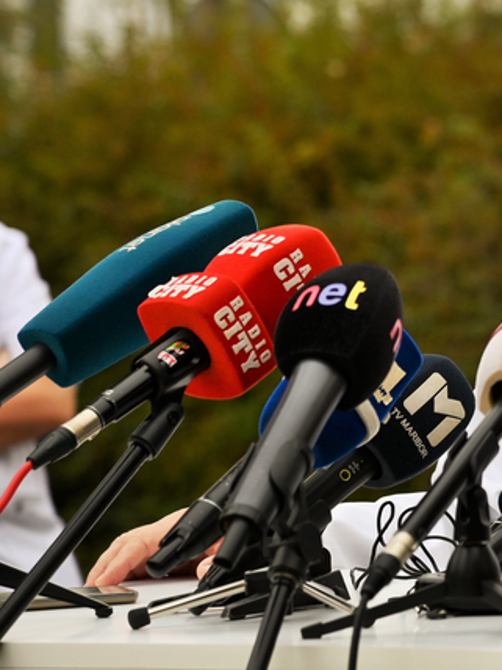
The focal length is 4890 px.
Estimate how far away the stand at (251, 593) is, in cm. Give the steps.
Edge pixels: (128, 611), (346, 591)
Actual span ≈ 16.2 cm
Apparent span = sqrt((346 - 128)^2 + (611 - 591)^2) = 219 px
Depth = focal length * actual span / apparent span = 4890 * 16.2 / 219 = 361.7 cm
